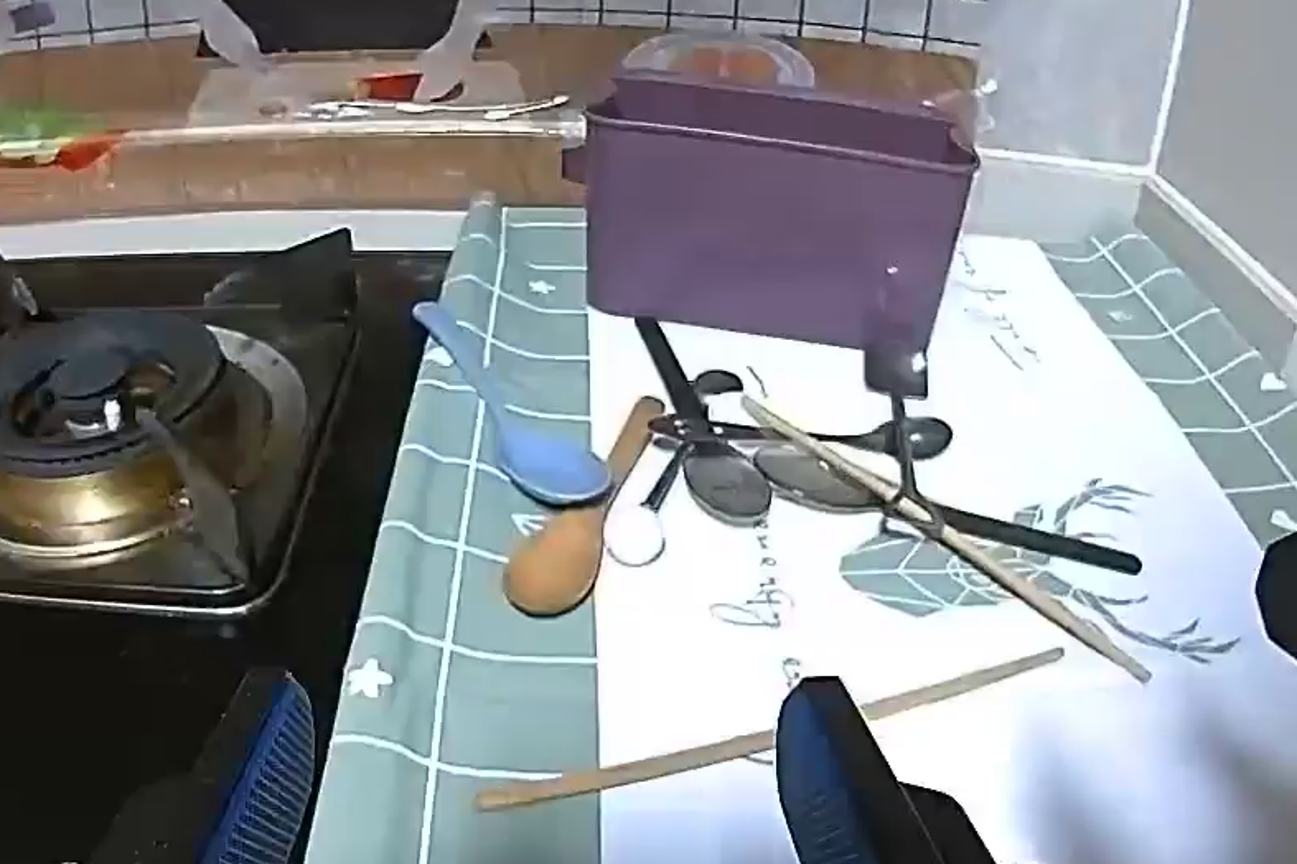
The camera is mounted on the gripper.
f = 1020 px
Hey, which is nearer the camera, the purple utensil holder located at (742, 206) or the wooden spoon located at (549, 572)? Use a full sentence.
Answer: Of the purple utensil holder located at (742, 206) and the wooden spoon located at (549, 572), the shallower in depth is the wooden spoon.
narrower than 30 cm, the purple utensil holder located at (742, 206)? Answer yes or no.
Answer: Yes
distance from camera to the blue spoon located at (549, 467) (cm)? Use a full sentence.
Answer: The blue spoon located at (549, 467) sits 39.0 cm from the camera.
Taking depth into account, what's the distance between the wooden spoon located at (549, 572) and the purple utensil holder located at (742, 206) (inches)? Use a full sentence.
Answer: The estimated distance from the purple utensil holder located at (742, 206) to the wooden spoon located at (549, 572) is 8.4 in.
